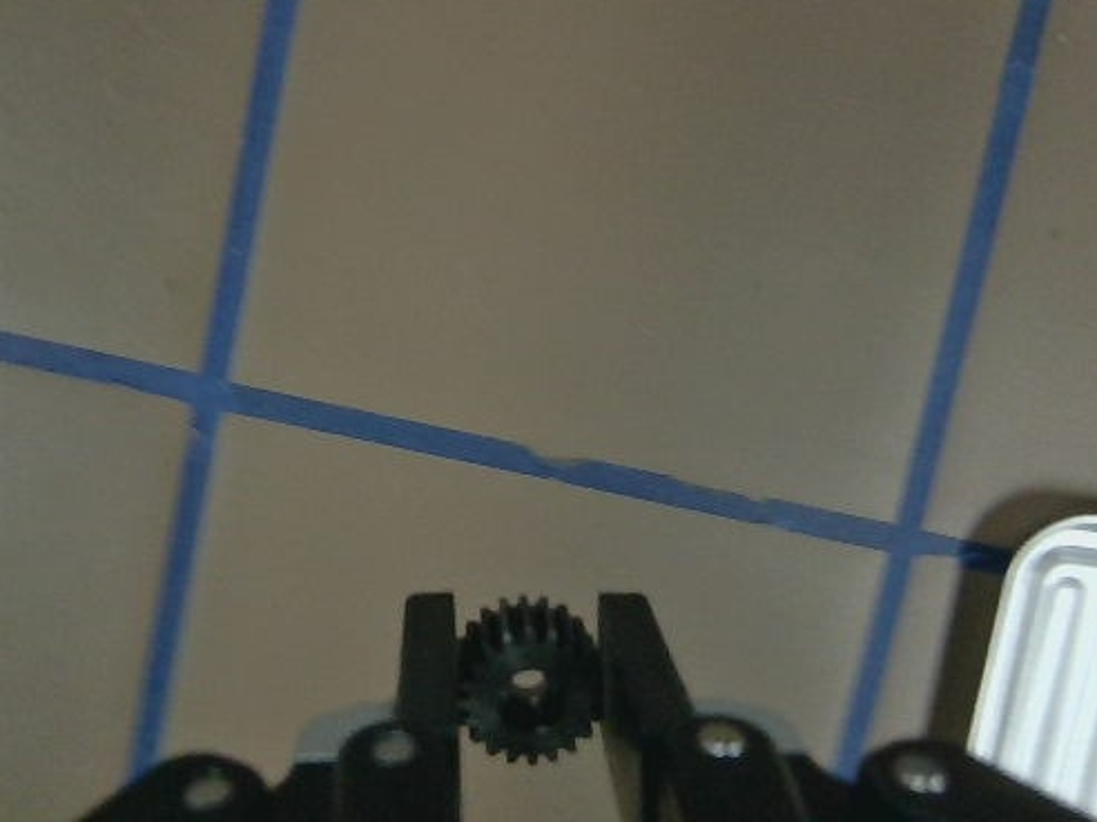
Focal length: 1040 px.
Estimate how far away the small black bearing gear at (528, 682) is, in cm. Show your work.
True size ≈ 2.2 cm
Opposite edges: (528, 600), (528, 760)
Size in the image = 760 - 600 = 160 px
Depth = focal length × true size / size in the image = 1040 × 2.2 / 160 = 14.3 cm
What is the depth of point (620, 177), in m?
0.34
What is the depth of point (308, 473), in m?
0.34
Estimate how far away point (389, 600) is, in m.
0.35
